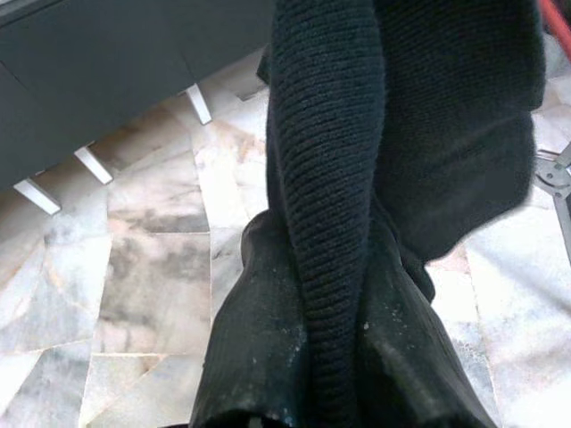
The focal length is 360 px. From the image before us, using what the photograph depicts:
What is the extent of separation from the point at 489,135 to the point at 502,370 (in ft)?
2.54

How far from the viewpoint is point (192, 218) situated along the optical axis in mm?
1031

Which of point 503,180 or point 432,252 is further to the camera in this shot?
point 432,252

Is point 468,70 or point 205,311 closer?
point 468,70

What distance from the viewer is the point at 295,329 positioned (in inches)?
2.19

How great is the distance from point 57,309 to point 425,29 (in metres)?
1.10

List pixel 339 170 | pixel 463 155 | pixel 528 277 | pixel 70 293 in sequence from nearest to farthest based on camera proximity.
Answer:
1. pixel 339 170
2. pixel 463 155
3. pixel 528 277
4. pixel 70 293

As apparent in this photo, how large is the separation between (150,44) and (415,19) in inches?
37.83

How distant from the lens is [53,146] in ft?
3.01

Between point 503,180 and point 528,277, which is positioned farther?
point 528,277

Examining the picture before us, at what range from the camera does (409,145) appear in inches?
3.55

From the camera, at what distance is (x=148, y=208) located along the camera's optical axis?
1081mm

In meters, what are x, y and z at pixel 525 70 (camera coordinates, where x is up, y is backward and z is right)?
(0.031, -0.076, 0.051)

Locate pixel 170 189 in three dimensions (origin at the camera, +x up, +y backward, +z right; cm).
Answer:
(8.3, -110.8, -35.4)

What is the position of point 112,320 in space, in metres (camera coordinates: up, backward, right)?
(-0.257, -0.887, -0.427)

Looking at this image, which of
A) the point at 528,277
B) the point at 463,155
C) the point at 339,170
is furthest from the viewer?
the point at 528,277

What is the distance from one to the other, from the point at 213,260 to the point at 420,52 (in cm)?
90.3

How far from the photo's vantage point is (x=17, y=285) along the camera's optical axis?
1.00 meters

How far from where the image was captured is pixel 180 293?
89.9cm

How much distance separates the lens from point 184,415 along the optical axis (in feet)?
2.42

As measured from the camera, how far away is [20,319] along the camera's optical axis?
93.6cm

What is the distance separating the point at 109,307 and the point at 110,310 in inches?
0.42
